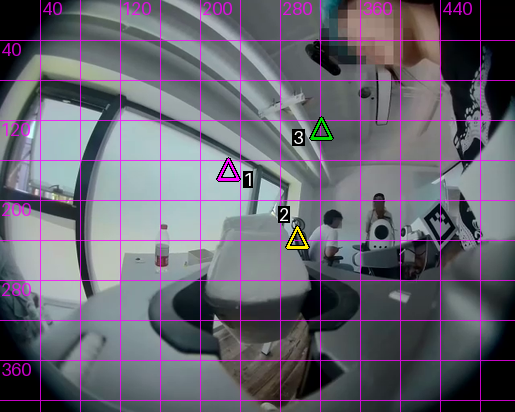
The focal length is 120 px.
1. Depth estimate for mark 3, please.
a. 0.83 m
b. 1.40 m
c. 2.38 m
c. 2.38 m
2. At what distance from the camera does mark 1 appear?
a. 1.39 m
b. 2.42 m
a. 1.39 m
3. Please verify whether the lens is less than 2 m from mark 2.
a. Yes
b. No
a. Yes
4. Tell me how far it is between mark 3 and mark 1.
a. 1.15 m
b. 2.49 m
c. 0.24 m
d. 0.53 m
b. 2.49 m
